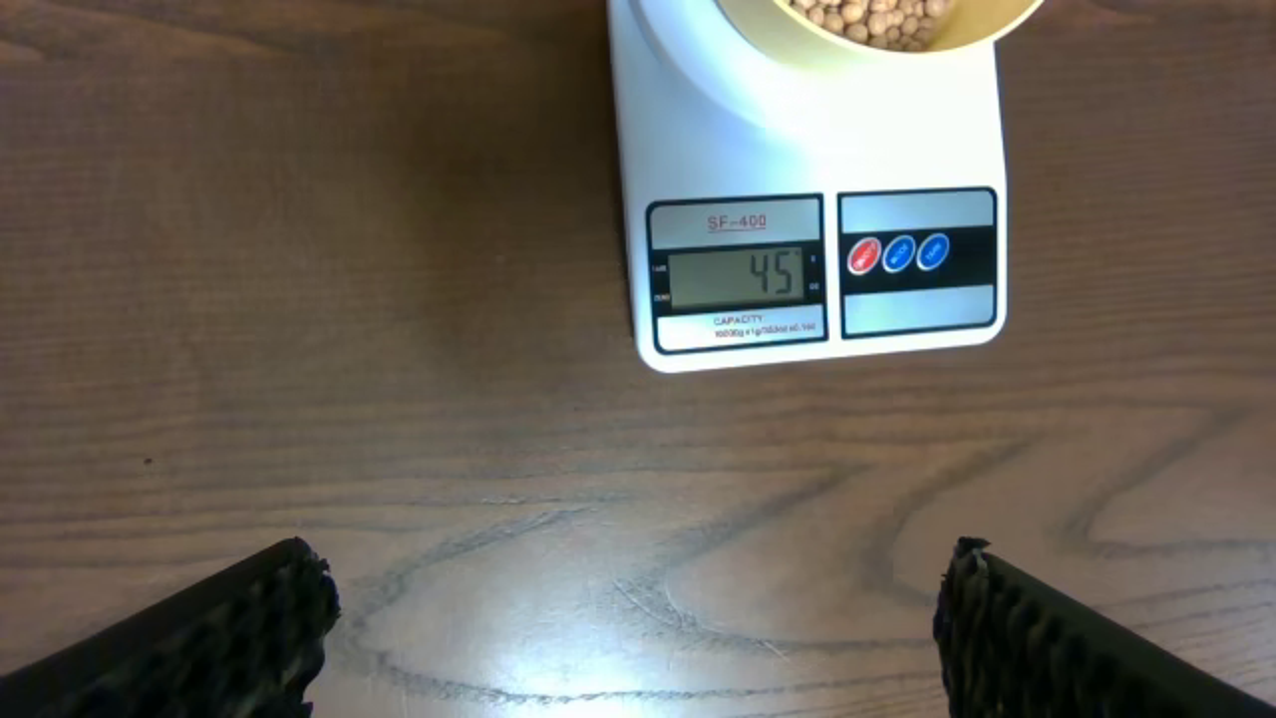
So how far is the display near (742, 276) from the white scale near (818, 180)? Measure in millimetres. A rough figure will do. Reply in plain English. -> The actual distance between the display near (742, 276) and the white scale near (818, 180) is close to 46 millimetres.
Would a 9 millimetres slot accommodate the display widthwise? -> No
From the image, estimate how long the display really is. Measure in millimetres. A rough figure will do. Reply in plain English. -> The longest side of the display is approximately 50 millimetres.
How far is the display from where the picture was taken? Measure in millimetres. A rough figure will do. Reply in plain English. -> The camera is separated from the display by 240 millimetres.
